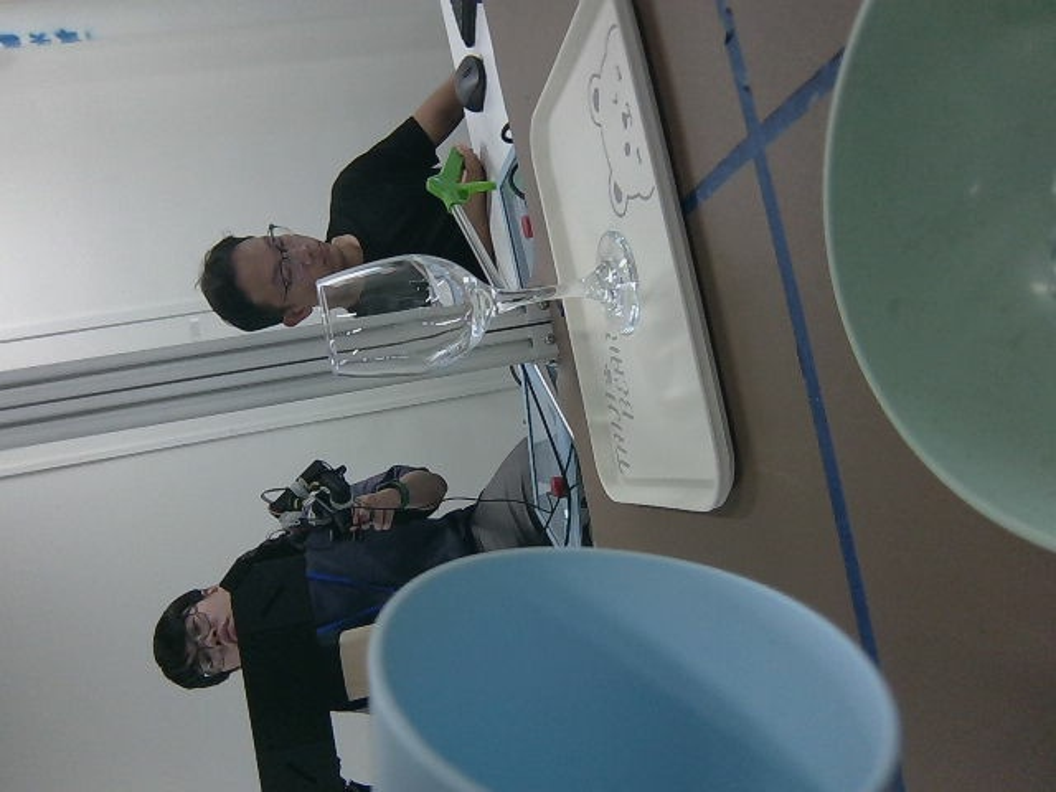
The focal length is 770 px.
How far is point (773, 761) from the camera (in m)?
0.159
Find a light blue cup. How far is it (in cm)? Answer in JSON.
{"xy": [680, 700], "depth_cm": 17.5}
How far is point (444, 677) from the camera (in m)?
0.163
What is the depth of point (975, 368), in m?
0.191
